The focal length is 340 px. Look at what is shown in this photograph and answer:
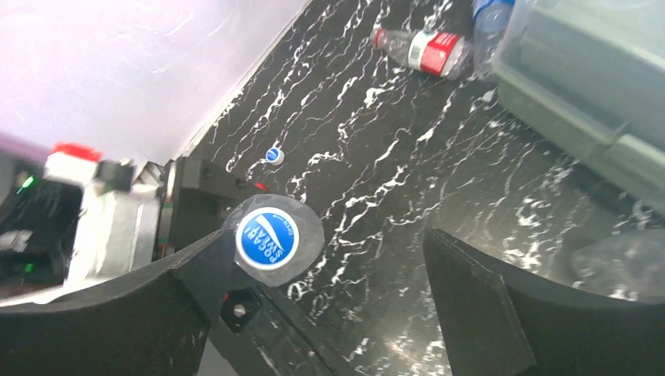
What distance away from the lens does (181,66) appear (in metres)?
0.66

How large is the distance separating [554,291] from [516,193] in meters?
0.45

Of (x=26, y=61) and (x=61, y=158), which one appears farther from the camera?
(x=26, y=61)

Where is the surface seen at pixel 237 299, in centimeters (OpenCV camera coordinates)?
(-16.3, 18.5, 57.8)

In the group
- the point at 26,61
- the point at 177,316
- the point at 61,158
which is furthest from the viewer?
the point at 26,61

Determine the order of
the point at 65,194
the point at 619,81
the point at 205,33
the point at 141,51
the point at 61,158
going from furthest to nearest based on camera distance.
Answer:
the point at 205,33
the point at 141,51
the point at 619,81
the point at 65,194
the point at 61,158

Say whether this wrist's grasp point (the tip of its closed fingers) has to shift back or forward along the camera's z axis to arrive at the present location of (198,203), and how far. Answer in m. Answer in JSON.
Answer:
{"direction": "forward", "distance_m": 0.090}

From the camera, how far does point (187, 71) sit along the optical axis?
67.9 cm

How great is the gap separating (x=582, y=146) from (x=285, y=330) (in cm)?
49.1

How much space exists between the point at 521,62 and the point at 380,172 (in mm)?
246

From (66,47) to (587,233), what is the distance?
794 millimetres

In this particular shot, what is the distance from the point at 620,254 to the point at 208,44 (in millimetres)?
754

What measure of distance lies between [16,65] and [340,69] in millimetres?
498

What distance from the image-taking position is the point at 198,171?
0.23 metres

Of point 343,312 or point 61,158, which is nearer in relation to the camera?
point 61,158

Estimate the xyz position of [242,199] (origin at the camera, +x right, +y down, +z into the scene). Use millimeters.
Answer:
(-68, 6, 256)

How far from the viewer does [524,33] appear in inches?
14.51

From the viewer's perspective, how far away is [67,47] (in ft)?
1.70

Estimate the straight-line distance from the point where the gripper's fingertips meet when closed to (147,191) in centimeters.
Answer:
10.5

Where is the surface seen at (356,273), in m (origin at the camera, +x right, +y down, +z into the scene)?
(0.036, 0.127, 0.526)

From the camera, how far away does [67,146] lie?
0.16 m

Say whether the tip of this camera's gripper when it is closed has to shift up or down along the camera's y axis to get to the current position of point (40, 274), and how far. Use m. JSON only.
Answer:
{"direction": "down", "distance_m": 0.041}

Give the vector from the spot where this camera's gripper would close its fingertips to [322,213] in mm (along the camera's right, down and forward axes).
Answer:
(-16, 18, 423)

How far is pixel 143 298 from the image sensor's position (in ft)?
0.26

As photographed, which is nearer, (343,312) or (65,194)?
(65,194)

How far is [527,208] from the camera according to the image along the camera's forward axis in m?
0.47

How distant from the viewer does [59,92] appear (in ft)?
1.79
